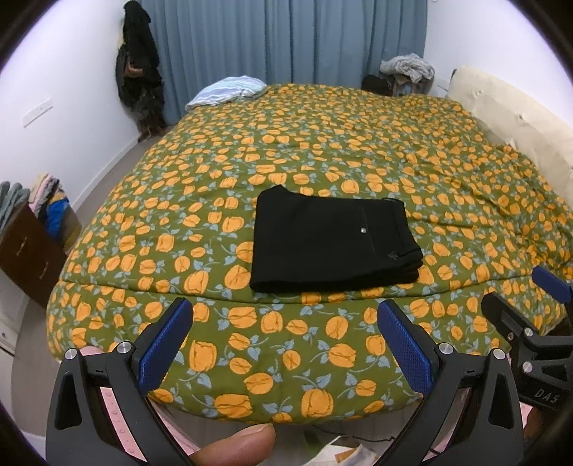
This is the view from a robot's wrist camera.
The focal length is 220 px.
In the comparison between pixel (343, 53) and the pale striped garment at (229, 91), the closer to the camera is the pale striped garment at (229, 91).
The z-distance from the camera to the small silver button at (364, 231) is 40.0 cm.
From the viewpoint of this photo, the black pants at (333, 247) are 38.0 cm away.
The z-distance from the camera to pixel (176, 341) is 8.5 cm.
By my estimate, pixel (434, 350) is 6.3 cm from the camera.
Relative to the camera, pixel (280, 233) sits at a depth of 40.6 cm.
Along the camera's viewing axis, pixel (217, 418) is 23.2 cm out.
